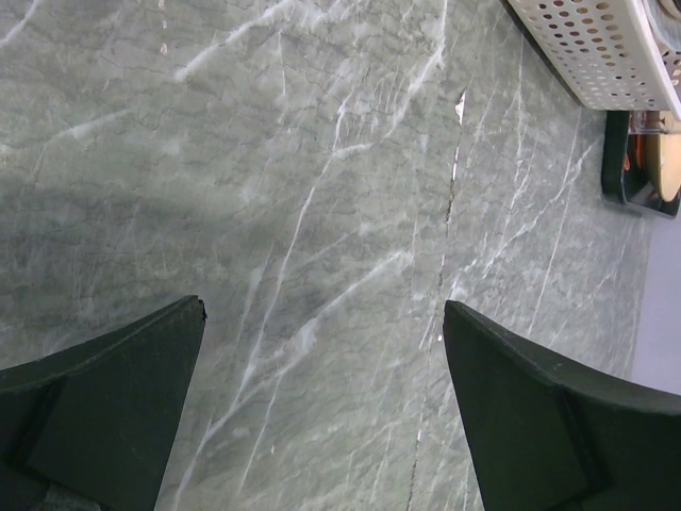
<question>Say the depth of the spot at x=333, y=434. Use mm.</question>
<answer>The spot at x=333, y=434 sits about 236 millimeters away.</answer>
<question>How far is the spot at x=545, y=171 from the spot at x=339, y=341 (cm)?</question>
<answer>About 27.9 centimeters apart.</answer>
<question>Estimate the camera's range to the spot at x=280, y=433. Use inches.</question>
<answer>Looks like 8.3 inches.</answer>
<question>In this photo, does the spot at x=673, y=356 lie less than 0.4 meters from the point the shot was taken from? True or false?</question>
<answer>False.</answer>
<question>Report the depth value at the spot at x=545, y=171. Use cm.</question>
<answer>Roughly 38.8 centimeters.</answer>
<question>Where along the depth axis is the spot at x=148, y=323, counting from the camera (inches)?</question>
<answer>Depth: 4.5 inches.</answer>
